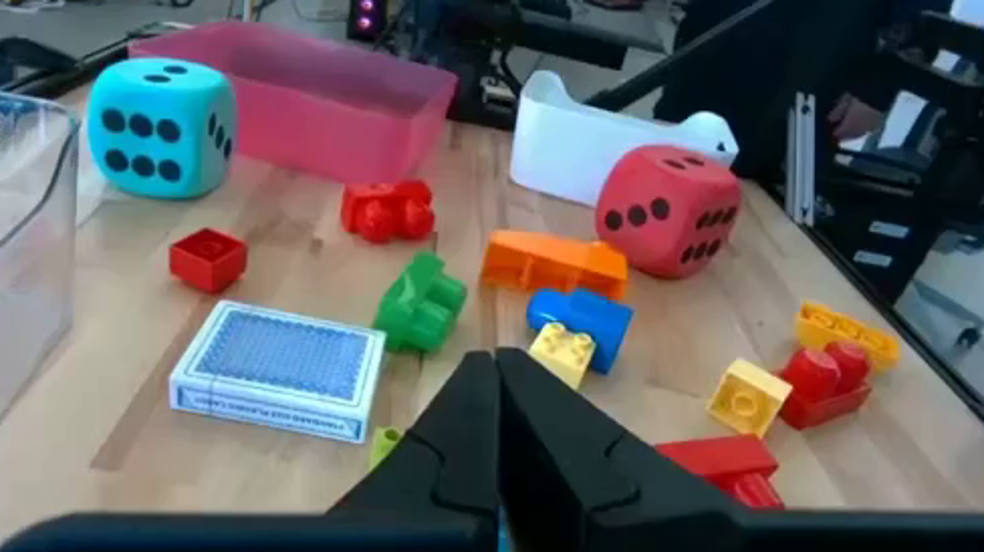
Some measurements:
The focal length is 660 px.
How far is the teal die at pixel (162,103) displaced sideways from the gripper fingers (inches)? Just about 7.6 inches left.
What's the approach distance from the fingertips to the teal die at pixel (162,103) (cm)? 34.5 centimeters more.
